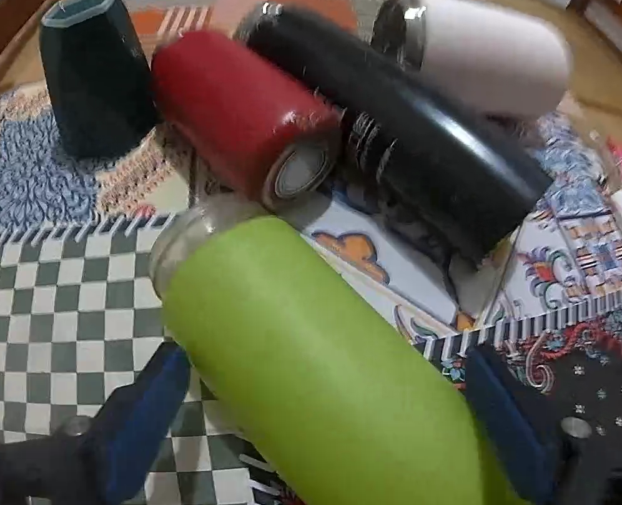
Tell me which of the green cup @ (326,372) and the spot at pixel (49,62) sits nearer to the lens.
The green cup @ (326,372) is nearer.

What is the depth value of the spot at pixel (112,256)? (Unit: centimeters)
It's about 17.5 centimeters away.

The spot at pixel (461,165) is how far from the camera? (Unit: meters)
Around 0.155 meters.

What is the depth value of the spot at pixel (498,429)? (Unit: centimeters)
Estimated at 8.2 centimeters.

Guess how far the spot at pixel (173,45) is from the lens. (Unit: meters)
Roughly 0.179 meters from the viewpoint.

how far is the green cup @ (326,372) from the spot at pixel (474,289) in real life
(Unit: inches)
Approximately 4.6 inches.

